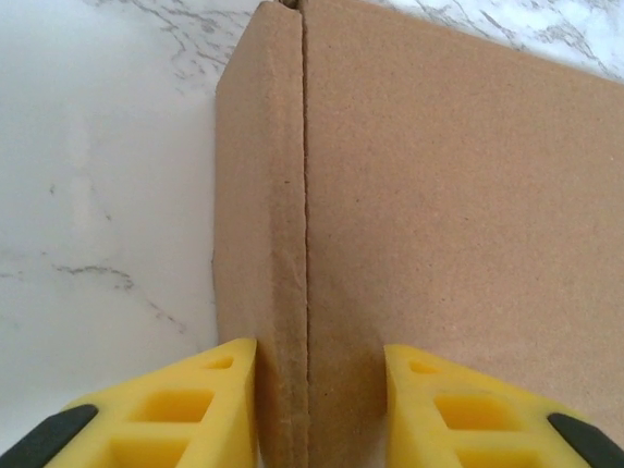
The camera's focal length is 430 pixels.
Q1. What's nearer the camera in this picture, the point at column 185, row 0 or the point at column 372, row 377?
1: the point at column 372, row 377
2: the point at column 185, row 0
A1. 1: the point at column 372, row 377

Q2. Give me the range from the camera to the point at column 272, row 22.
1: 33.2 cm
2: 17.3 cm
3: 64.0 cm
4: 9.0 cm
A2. 4: 9.0 cm

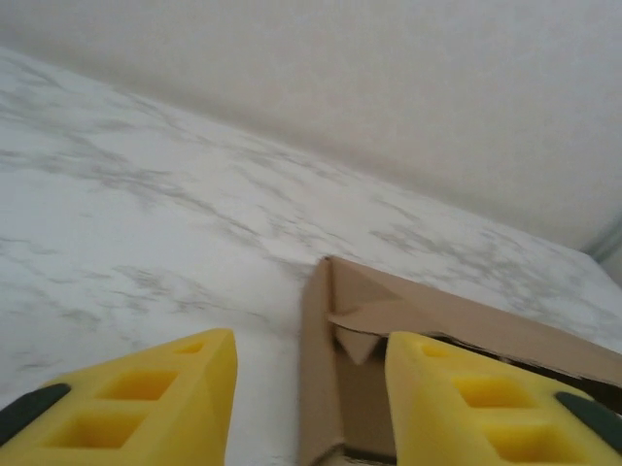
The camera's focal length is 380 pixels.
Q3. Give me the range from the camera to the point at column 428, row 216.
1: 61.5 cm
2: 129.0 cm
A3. 1: 61.5 cm

